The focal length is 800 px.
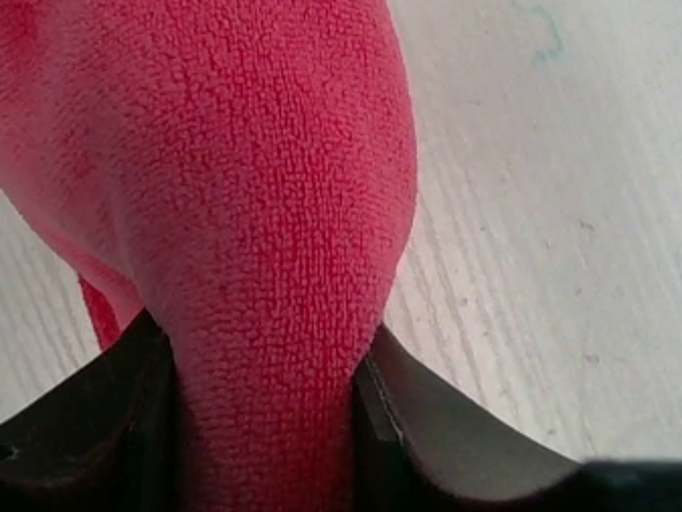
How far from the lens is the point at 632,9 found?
0.187 meters

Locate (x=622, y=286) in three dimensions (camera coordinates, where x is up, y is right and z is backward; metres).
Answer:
(-0.007, 0.064, -0.188)

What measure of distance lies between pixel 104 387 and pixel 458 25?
0.412 ft

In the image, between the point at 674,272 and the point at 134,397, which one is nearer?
the point at 134,397

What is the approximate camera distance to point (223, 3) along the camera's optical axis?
4.25 inches

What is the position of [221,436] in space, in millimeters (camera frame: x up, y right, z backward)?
(-23, -15, -101)

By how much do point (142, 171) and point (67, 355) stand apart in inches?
3.34

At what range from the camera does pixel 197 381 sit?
103 mm

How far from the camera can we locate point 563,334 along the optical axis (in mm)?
187

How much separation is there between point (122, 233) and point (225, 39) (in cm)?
3.1

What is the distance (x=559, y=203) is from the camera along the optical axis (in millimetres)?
186

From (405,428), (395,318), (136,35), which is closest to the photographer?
(405,428)

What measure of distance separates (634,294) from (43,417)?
144 mm

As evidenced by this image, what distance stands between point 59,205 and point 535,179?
0.109 metres

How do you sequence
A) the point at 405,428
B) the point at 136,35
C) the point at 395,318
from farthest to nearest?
the point at 395,318
the point at 136,35
the point at 405,428

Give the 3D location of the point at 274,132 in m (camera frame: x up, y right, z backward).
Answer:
(0.017, -0.009, -0.106)

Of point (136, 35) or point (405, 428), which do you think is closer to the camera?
point (405, 428)

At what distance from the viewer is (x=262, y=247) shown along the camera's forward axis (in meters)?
0.103

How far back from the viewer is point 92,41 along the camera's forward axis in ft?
0.353

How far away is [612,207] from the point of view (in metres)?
0.187

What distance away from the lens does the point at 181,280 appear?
0.105 meters

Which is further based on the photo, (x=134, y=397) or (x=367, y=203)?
(x=367, y=203)

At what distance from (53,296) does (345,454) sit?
0.321ft
